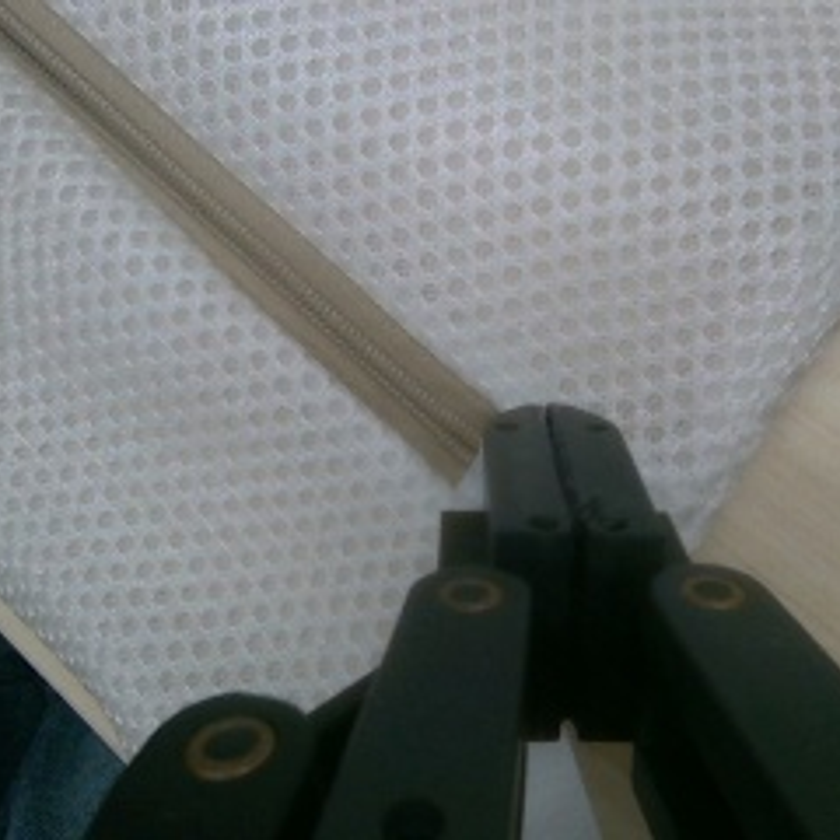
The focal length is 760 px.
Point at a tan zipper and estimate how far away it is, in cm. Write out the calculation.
Position in the image: (309, 295)
Edges: (203, 246), (251, 195)
Apparent span = sqrt((251 - 203)**2 + (246 - 195)**2) = 70 px
True span ~ 1.1 cm
Distance = focal length * true span / apparent span = 760 * 1.1 / 70 = 11.9 cm
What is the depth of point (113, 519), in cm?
12.1
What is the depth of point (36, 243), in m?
0.125
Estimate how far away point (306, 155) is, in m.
0.120
